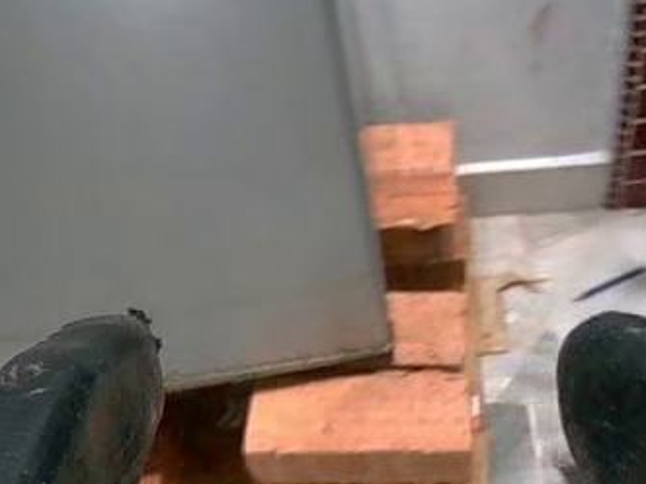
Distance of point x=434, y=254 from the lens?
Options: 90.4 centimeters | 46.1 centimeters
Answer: 90.4 centimeters
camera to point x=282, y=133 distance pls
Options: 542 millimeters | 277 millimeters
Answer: 542 millimeters
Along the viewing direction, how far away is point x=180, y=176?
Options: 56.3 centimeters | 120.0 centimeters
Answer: 56.3 centimeters
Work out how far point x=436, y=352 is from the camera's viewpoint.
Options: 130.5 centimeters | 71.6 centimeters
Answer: 71.6 centimeters
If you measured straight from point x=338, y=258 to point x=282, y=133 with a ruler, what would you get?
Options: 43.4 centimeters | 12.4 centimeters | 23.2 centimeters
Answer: 12.4 centimeters
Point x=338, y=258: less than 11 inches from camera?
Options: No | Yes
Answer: No
